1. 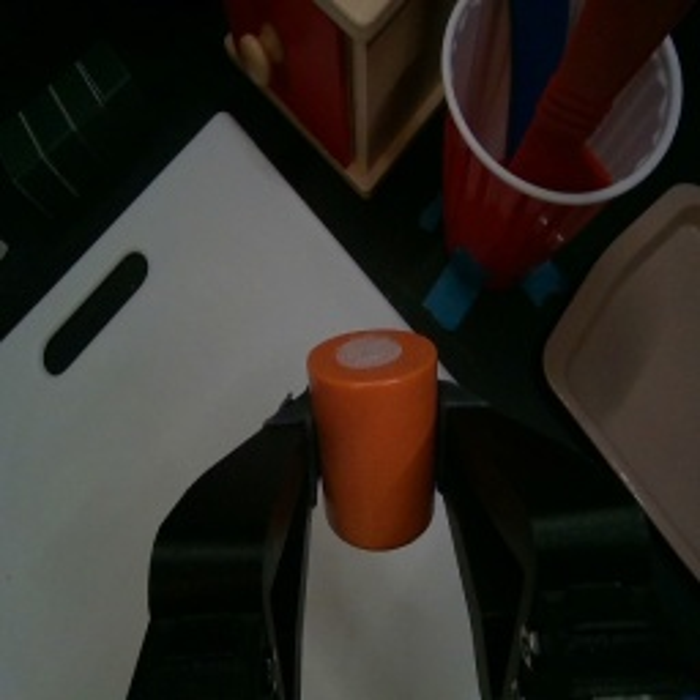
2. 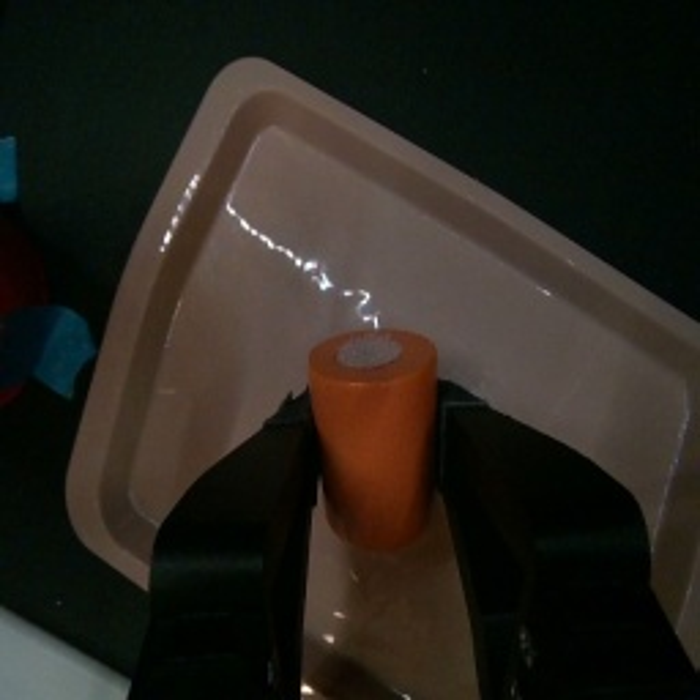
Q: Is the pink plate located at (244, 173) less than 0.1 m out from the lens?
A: No
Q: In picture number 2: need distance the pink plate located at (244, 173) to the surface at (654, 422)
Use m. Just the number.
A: 0.160
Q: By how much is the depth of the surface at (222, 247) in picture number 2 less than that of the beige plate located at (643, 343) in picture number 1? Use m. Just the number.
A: 0.103
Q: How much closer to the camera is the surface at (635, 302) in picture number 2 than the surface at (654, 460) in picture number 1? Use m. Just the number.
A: 0.101
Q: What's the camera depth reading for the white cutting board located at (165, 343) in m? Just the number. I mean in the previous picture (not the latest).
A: 0.254
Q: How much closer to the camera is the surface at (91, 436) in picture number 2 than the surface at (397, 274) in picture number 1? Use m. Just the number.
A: 0.128
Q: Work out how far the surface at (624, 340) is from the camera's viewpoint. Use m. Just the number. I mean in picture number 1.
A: 0.261
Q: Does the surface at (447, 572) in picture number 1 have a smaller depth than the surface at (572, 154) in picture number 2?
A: No
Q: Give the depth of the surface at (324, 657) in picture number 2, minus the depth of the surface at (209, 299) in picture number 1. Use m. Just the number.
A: -0.108
